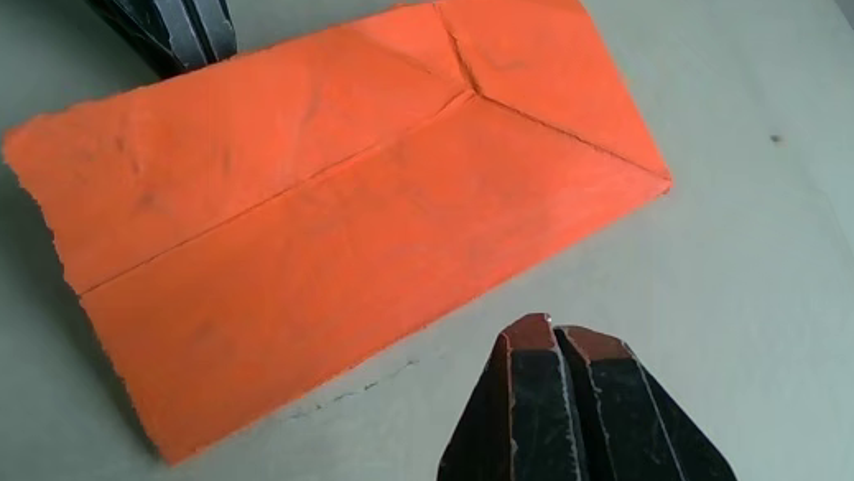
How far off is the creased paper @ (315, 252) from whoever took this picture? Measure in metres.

About 0.152 m

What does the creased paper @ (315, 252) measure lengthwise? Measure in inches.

About 6.0 in

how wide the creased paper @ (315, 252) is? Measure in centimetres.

About 7.9 cm

